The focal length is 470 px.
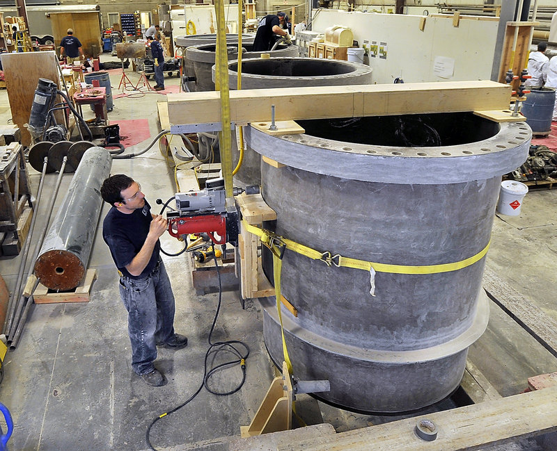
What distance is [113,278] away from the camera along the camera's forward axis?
14.7 ft

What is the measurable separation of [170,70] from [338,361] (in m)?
15.1

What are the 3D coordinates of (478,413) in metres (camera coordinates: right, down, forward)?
(0.88, 0.83, 2.08)

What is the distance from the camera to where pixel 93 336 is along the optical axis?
365cm

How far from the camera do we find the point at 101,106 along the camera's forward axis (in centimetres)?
898

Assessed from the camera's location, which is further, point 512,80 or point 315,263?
point 512,80

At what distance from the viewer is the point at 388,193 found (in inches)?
85.1

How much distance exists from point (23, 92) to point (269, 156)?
753 centimetres

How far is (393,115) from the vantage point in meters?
2.77

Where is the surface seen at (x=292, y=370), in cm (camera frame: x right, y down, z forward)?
(8, 82, 268)

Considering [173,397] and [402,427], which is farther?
[173,397]

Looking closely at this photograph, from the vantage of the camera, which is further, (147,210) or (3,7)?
(3,7)

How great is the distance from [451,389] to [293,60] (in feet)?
13.4

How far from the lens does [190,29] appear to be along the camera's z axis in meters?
15.5

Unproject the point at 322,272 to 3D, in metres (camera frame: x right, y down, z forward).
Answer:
(0.23, 0.24, 2.47)

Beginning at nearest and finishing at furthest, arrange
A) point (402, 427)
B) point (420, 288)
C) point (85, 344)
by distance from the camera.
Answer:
point (402, 427) < point (420, 288) < point (85, 344)

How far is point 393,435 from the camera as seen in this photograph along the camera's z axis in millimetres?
1982

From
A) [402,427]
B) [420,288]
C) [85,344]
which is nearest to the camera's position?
[402,427]

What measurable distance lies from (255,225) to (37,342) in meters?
2.15

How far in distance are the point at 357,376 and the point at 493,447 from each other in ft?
2.70

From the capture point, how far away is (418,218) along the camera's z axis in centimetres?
219

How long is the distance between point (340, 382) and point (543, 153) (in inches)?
226

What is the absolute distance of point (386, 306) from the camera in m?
2.42
